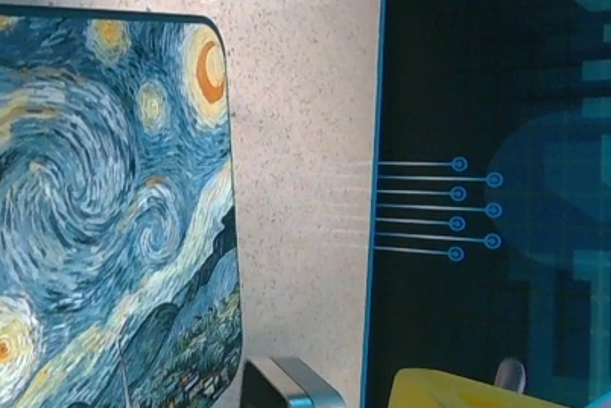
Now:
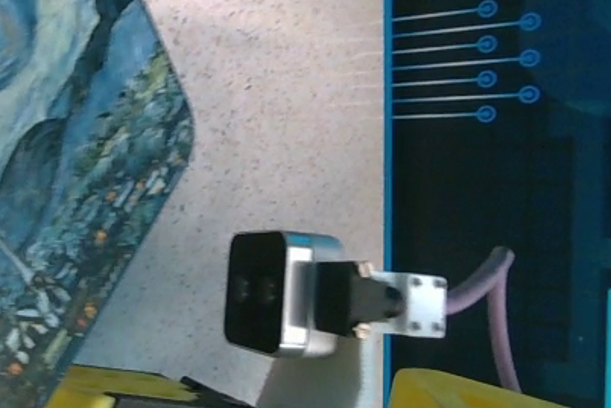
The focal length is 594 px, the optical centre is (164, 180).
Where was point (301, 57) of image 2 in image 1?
[311, 195]
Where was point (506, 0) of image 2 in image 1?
[475, 159]
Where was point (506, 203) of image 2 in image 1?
[471, 335]
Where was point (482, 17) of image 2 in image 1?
[455, 170]
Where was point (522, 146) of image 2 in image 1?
[485, 286]
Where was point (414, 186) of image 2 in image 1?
[390, 311]
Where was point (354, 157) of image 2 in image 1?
[344, 282]
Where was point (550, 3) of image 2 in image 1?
[512, 166]
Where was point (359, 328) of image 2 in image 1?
moved
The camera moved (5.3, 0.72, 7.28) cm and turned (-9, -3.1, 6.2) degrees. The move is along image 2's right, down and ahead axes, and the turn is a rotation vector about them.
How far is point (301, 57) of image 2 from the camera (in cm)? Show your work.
Same point in image 1: (311, 195)
Lens distortion: small
Corrected for the turn = (311, 195) rotated by (9, 3.1, -6.2) degrees = (343, 83)
Parallax in x = 343 − 301 = 42 px
Pixels from centre = 343 − 164 = 179 px
Depth = (focal length × move right − pixels from centre × move ahead) ÷ parallax = (594 × 5.3 − 179 × 7.28) ÷ 42 = (3148.2 − 1303.12) ÷ 42 = 1845.08 ÷ 42 = 43.9 cm
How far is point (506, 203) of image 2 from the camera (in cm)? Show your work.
Same point in image 1: (471, 335)
Lens distortion: small
Corrected for the turn = (471, 335) rotated by (9, 3.1, -6.2) degrees = (515, 206)
Parallax in x = 515 − 506 = 9 px, too small to triangulate
Estimated depth ≈ 62.1 cm
